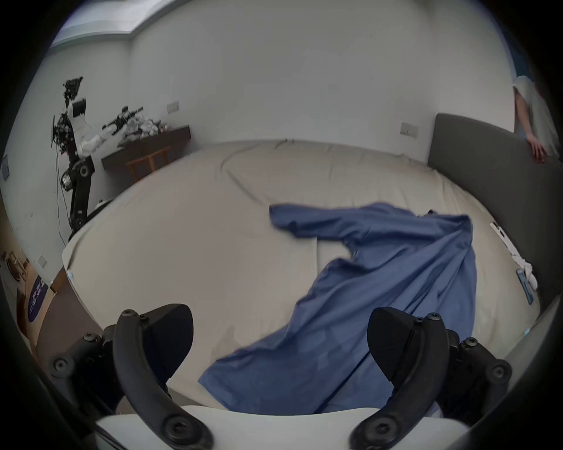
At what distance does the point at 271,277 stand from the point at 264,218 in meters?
0.168

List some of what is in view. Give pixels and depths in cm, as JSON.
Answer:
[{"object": "shirt", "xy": [381, 273], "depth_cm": 21.5}]

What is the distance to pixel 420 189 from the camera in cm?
55.7

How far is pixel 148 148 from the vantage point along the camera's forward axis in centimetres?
91.5

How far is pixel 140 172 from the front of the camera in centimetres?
105.9

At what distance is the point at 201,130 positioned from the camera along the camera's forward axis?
1.312 m

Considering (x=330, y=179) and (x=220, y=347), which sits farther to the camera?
(x=330, y=179)

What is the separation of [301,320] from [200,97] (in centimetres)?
175.5

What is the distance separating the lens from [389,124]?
1002 mm

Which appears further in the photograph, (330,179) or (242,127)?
(242,127)

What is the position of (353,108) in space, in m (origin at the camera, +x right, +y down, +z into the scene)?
(0.552, -0.909, 1.003)

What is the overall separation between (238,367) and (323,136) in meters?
1.432

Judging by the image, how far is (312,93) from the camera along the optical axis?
998mm

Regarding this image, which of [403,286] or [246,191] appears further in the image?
[246,191]

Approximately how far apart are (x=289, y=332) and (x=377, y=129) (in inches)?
58.00

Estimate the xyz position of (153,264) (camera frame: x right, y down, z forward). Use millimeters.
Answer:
(-268, 81, 278)

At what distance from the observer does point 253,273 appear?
27.1 centimetres

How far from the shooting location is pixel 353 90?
913 millimetres
